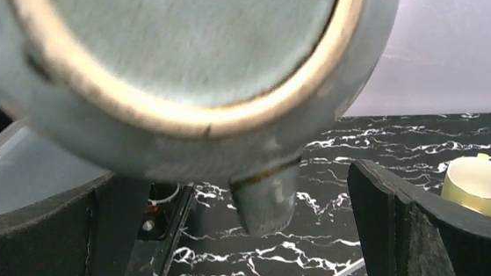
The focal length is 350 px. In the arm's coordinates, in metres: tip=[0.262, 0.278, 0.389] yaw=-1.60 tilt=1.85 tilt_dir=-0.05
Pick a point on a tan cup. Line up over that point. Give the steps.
Tan cup: pixel (477, 184)
Where the gripper would land: below the picture
Offset right in the picture ~ 0.283 m
Offset up in the picture ~ 0.222 m
Picture right, in the arm's axes = (cos(yaw), sin(yaw)) = (cos(-1.60), sin(-1.60)) = (-0.029, -1.000)
Picture up, in the arm's axes = (-sin(yaw), cos(yaw)) = (1.000, -0.029)
Move = offset right * picture right + offset up * picture up = 0.283 * (-0.029, -1.000) + 0.222 * (1.000, -0.029) = (0.214, -0.289) m
Target = tip + move = (0.262, 0.278) + (0.214, -0.289) = (0.476, -0.011) m
Length of the move = sqrt(0.214**2 + (-0.289)**2) = 0.360 m
Lined up before the move (within 0.02 m)? 0.360 >= 0.02, so no
